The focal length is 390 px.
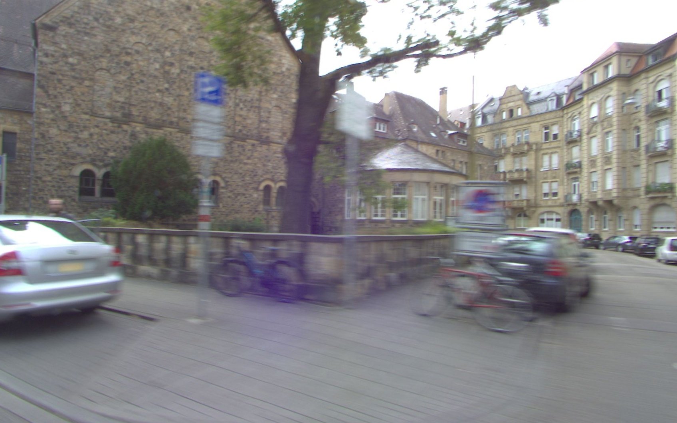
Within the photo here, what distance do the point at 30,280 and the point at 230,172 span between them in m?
21.2

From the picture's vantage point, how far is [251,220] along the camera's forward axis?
85.1 feet

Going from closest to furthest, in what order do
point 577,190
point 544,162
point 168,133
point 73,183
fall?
point 73,183, point 168,133, point 577,190, point 544,162

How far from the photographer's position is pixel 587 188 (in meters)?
44.1

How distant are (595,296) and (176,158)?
1922cm

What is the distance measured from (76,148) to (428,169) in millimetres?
20977

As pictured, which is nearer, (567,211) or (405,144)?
(405,144)

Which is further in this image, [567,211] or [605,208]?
[567,211]

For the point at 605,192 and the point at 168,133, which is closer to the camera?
the point at 168,133

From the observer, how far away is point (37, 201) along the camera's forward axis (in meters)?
19.2

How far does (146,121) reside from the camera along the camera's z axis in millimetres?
22151

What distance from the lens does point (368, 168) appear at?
13082mm

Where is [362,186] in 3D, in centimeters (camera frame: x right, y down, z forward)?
(85, -86, 1441)

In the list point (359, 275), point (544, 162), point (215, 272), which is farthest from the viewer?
point (544, 162)

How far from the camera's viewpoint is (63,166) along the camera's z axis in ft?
65.1

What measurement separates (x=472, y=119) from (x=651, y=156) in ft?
104

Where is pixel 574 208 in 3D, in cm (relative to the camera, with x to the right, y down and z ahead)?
(2817, -36, 4799)

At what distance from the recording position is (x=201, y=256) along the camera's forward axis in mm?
7977

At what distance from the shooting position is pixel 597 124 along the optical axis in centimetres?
4266

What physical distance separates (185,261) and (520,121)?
2219 inches

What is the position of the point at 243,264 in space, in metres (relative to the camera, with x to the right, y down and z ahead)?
(-1.65, 0.89, 6.79)

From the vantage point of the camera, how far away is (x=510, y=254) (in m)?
7.44

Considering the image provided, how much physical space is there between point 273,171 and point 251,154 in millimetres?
1954
